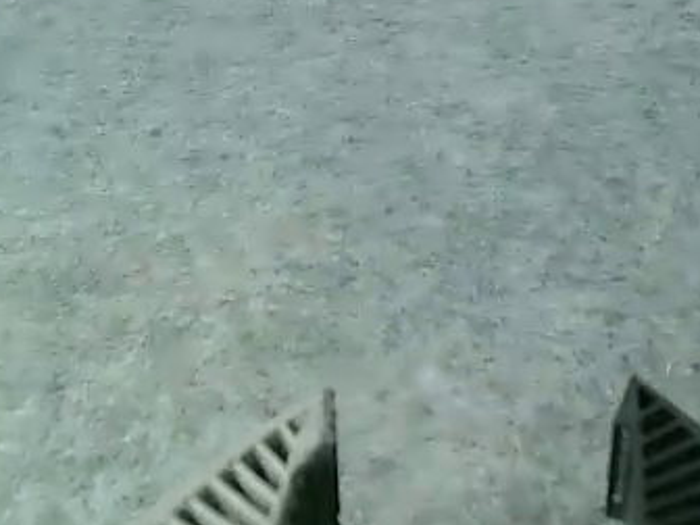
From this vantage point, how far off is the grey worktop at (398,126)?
Roughly 30.0 cm.
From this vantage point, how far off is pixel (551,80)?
Roughly 30.1 cm.
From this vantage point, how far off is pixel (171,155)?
Roughly 31.2 cm.
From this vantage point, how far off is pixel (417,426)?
Roughly 23.1 cm.
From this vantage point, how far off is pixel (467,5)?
Roughly 33.4 cm.
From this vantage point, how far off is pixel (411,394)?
Roughly 23.7 cm.
